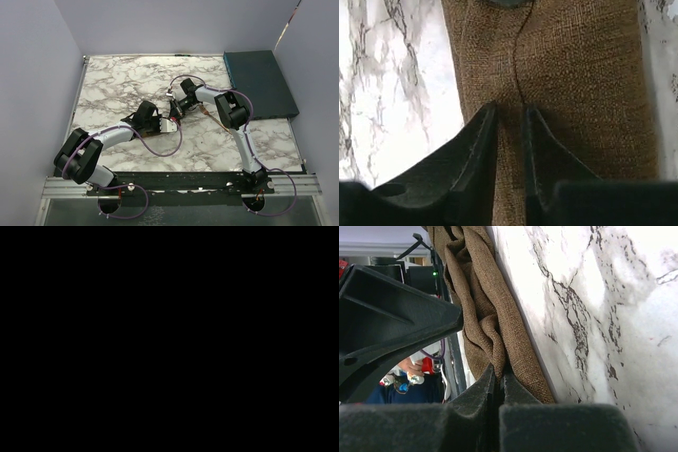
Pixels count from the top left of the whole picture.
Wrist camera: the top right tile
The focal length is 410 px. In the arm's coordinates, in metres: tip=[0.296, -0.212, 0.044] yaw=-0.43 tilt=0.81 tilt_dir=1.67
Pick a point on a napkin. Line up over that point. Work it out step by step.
Napkin: pixel (577, 15)
Where the gripper would land: (518, 108)
Offset right in the image ≈ 0.022 m
Offset up in the image ≈ 0.035 m
Image right, in the arm's axes = (cos(yaw), sin(yaw)) = (cos(-0.43), sin(-0.43)) = (0.909, -0.417)
Image up, in the arm's axes = (-sin(yaw), cos(yaw)) = (0.417, 0.909)
Move = offset right × image right + offset up × image up = 0.022 × (0.909, -0.417) + 0.035 × (0.417, 0.909) = (0.035, 0.023) m
Goal = tip + move = (0.296, -0.212) + (0.035, 0.023) = (0.331, -0.189) m
Distance to move = √(0.035² + 0.023²) = 0.042 m
Lined up before the move (within 0.02 m)? 0.042 ≥ 0.02, so no
